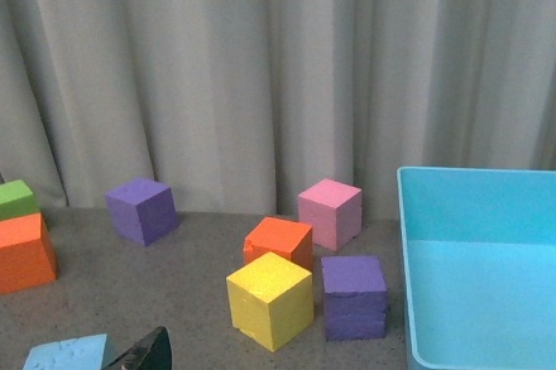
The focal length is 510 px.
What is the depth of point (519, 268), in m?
0.60
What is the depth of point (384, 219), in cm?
74.7
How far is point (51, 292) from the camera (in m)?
0.57
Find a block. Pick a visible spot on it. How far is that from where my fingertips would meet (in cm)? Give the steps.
Where the fingertips would meet: at (366, 341), depth ≈ 10.0 cm
Block: at (271, 298), depth ≈ 45.4 cm
Ahead = object depth - fingertip depth = 45.4 - 10.0 = 35.4 cm
Right of the fingertips ≈ -5.8 cm
Down from the fingertips ≈ 4.1 cm
Total distance = sqrt(ahead^2 + right^2 + down^2) = sqrt(35.4^2 + (-5.8)^2 + 4.1^2) = 36.1 cm
